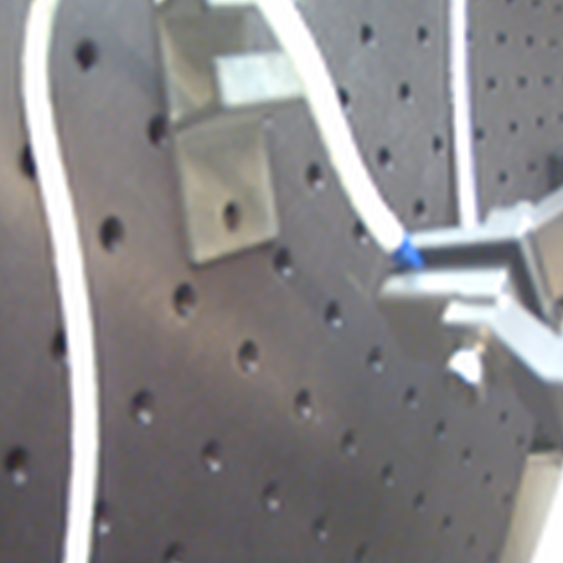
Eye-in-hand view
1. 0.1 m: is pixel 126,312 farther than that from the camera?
Yep
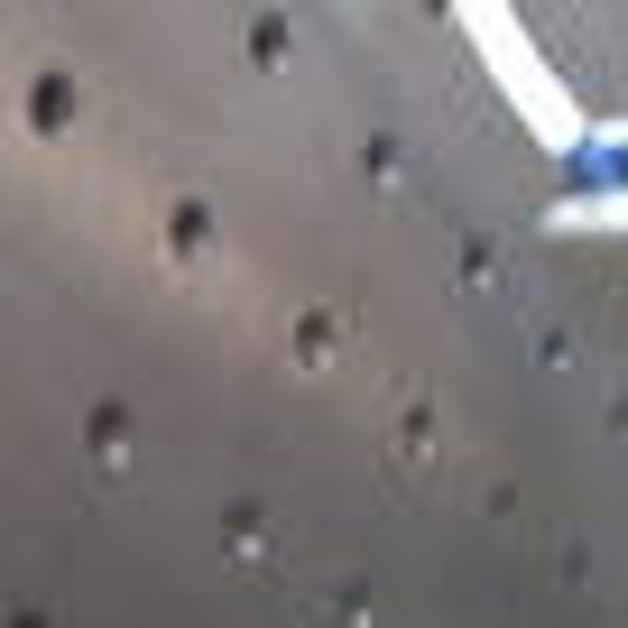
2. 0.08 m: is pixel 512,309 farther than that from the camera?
Yep
